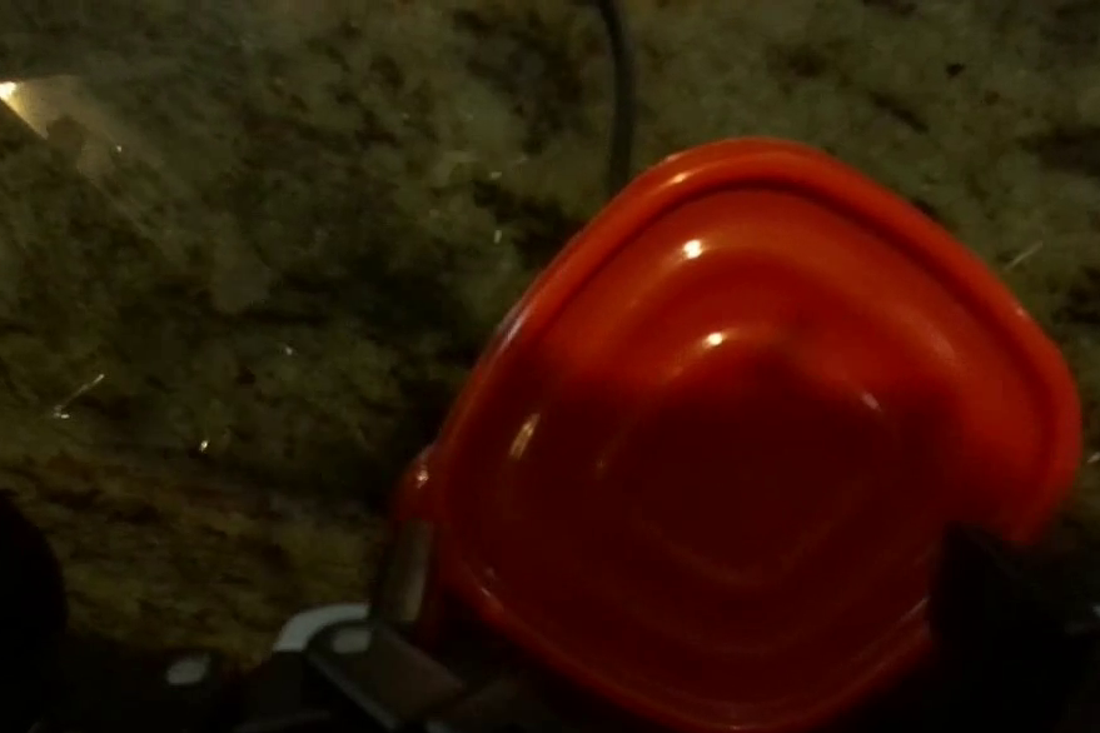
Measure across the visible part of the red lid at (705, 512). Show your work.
Actual size ≈ 15.5 cm
Endpoints: (576, 680), (930, 220)
Size in pixels = √((930 − 576)² + (680 − 220)²) = 580 px
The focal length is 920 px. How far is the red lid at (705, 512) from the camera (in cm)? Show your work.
Depth = focal length × actual size / size in pixels = 920 × 15.5 / 580 = 24.6 cm
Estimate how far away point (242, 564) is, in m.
0.283
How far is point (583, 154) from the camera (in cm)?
22.8
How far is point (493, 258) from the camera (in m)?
0.239
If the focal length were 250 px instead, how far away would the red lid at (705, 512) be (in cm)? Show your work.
Depth = focal length × actual size / size in pixels = 250 × 15.5 / 580 = 6.7 cm
